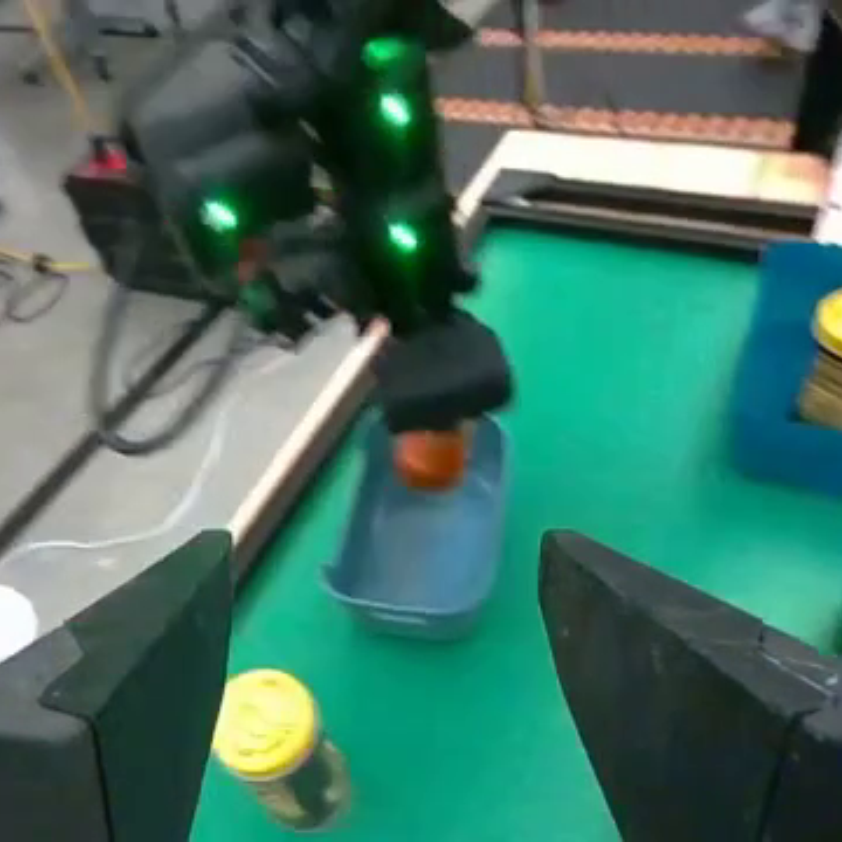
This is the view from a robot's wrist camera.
<question>Where along the depth axis is the yellow-lidded jar @ (274, 749), counting from the camera?
A) 17.0 centimeters
B) 8.4 centimeters
C) 4.1 centimeters
D) 34.5 centimeters</question>
<answer>D)</answer>
<question>Relative to where the hand is now, is the yellow-lidded jar @ (274, 749) left or right?
A) right
B) left</question>
<answer>B)</answer>
<question>From the gripper's perspective, how far above or below its aim is the yellow-lidded jar @ (274, 749)?
A) up: 20.0 centimeters
B) down: 20.0 centimeters</question>
<answer>B)</answer>
